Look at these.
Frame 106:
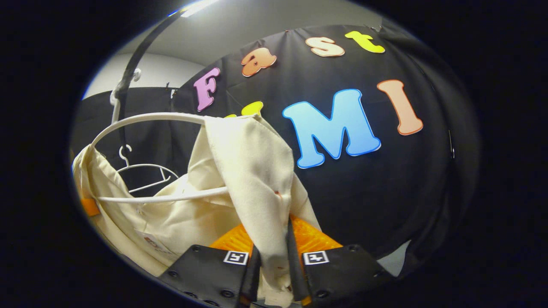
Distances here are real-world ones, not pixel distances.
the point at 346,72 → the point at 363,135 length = 34.8 cm
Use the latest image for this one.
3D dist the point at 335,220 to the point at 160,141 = 127.5 cm
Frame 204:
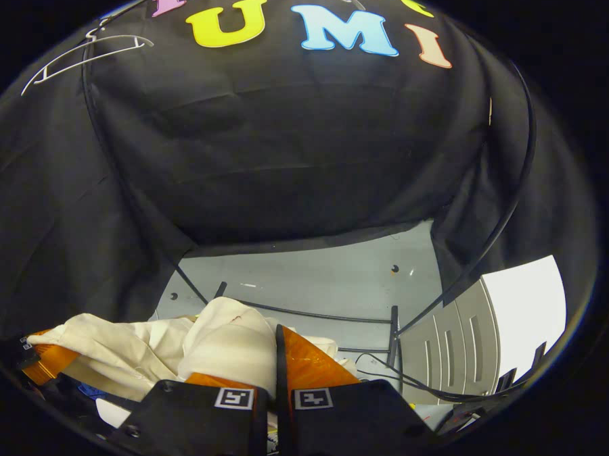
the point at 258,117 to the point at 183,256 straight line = 115.0 cm
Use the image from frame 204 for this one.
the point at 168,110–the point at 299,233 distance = 102.4 cm
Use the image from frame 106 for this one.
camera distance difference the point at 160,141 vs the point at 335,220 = 20.1 cm
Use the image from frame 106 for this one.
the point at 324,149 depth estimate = 54.3 cm
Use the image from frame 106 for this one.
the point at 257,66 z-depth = 61.3 cm
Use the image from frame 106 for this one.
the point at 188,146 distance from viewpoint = 80.7 cm
